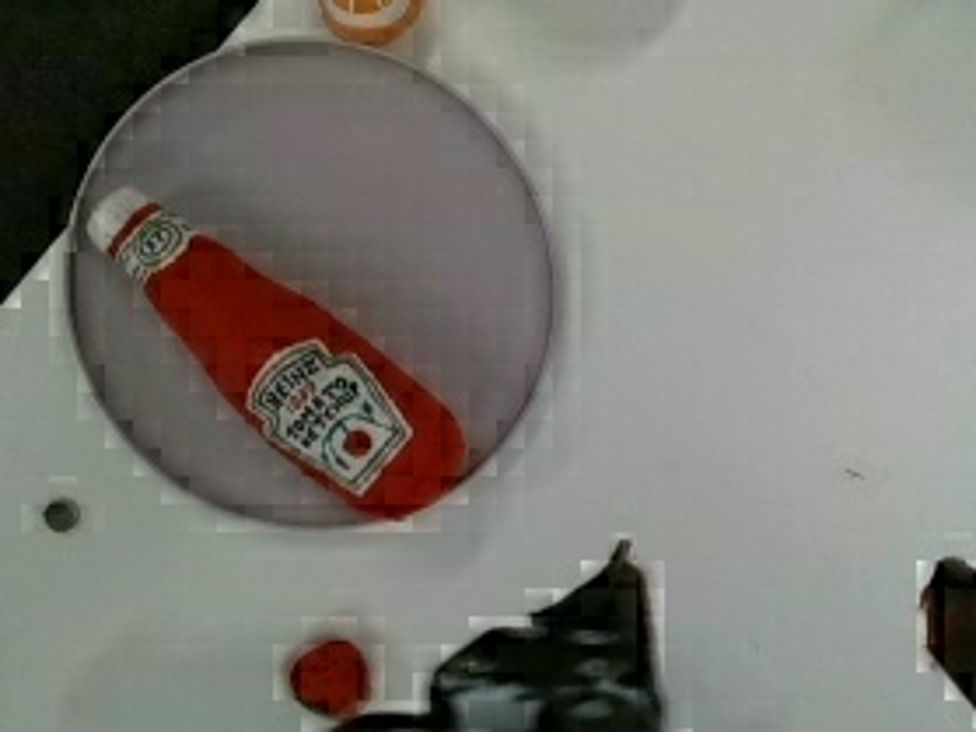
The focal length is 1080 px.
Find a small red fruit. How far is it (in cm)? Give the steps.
Position in the image: (330, 674)
Edge pixels: (288, 677), (369, 677)
Span in the image = 369 - 288 = 81 px
Physical span ≈ 4.2 cm
Depth = focal length · physical span / span in the image = 1080 · 4.2 / 81 = 56.0 cm
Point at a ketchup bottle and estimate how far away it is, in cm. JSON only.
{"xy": [288, 383], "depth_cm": 50.9}
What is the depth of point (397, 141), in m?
0.56
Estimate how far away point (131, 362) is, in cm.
55.0
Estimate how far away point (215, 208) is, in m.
0.54
